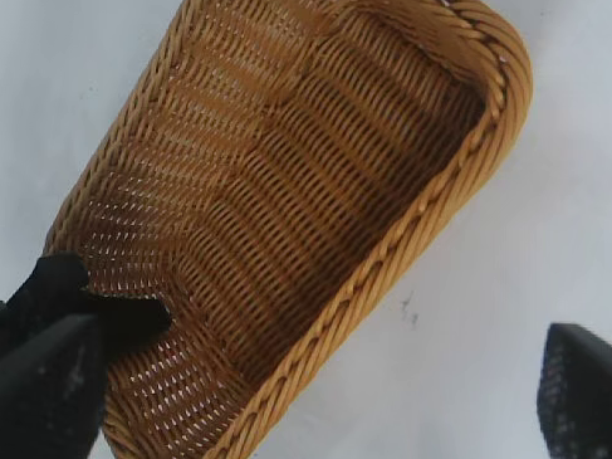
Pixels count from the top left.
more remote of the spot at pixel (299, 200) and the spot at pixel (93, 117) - the spot at pixel (93, 117)
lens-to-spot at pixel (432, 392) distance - 325 mm
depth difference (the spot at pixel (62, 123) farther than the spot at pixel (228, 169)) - 116 mm
